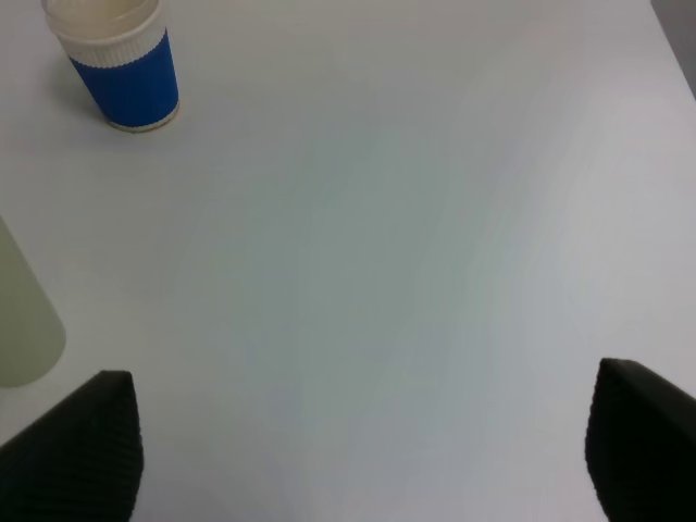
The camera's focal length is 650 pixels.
What's the camera's distance to the blue-sleeved cup in mm? Just the number. Answer: 411
The blue-sleeved cup sits on which side of the fingers, left or right? Answer: left
